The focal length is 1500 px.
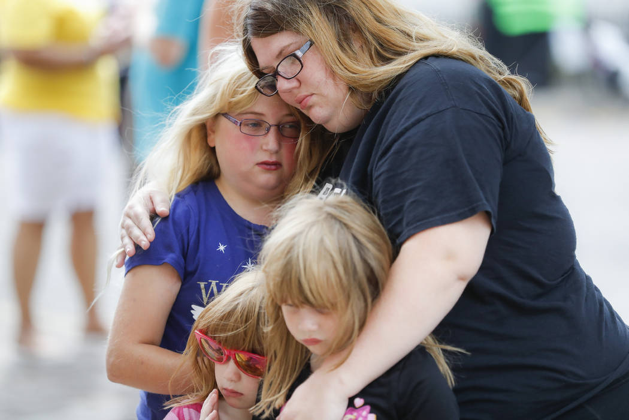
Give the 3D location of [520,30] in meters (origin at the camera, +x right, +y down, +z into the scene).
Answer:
(2.54, -2.21, 18.52)

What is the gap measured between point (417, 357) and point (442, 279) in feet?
0.81

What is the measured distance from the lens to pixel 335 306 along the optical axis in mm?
2881

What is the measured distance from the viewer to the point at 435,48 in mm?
3240

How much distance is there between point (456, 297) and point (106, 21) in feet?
20.2

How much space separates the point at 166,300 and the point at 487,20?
15777 millimetres

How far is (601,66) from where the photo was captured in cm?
2252

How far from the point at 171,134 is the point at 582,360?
1532 millimetres

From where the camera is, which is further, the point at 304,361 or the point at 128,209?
the point at 128,209

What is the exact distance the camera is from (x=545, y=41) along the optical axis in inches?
767

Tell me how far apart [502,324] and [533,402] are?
0.17 m

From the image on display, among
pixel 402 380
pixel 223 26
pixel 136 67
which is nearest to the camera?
pixel 402 380

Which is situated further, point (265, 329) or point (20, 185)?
point (20, 185)

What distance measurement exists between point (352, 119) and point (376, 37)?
23 centimetres

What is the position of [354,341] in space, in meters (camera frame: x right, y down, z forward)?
(0.08, 0.25, 2.88)

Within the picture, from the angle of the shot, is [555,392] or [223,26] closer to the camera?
[555,392]

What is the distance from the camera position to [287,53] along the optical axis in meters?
3.38

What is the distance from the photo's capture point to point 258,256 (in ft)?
11.8

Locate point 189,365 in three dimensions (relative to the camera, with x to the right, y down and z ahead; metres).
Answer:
(-0.30, 0.37, 3.55)

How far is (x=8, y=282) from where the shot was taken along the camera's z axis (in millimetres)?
10273

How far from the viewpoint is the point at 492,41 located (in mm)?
18797

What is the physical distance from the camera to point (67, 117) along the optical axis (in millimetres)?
8062

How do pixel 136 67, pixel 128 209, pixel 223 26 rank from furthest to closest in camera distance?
pixel 136 67, pixel 223 26, pixel 128 209
